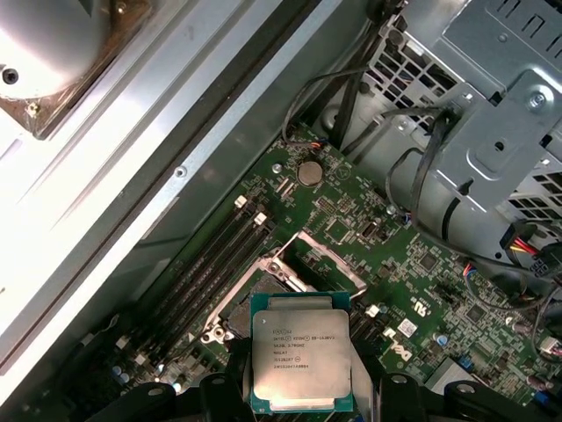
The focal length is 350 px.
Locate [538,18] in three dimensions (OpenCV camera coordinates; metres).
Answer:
(0.154, -0.117, 0.205)

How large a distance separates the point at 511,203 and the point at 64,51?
38.9 centimetres

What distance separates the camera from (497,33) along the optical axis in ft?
0.677

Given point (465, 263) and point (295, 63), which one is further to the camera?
point (465, 263)

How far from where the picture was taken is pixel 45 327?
0.465ft

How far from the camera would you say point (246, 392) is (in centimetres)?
12.1

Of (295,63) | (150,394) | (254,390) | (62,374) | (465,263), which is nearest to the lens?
(150,394)

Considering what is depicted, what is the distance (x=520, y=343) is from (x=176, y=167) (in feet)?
1.015

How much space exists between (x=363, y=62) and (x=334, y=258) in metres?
0.158

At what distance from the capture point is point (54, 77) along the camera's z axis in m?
0.282

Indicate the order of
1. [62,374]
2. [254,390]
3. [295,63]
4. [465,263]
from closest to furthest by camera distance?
1. [254,390]
2. [295,63]
3. [62,374]
4. [465,263]

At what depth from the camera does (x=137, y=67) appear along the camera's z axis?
0.998 ft

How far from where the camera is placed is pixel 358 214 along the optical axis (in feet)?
0.950

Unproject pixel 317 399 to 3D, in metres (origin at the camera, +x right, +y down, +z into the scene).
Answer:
(0.015, 0.077, 0.144)

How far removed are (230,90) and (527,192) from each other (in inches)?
9.49

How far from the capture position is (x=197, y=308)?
28.9 centimetres

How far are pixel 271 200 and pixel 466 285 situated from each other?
6.97 inches

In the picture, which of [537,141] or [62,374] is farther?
[62,374]

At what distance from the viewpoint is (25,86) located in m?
0.280

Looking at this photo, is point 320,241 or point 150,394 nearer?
point 150,394

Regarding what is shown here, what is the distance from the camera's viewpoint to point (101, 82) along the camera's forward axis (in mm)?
303

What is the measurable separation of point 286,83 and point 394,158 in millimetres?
138

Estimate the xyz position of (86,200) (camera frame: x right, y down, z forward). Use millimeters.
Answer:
(-173, -13, 308)
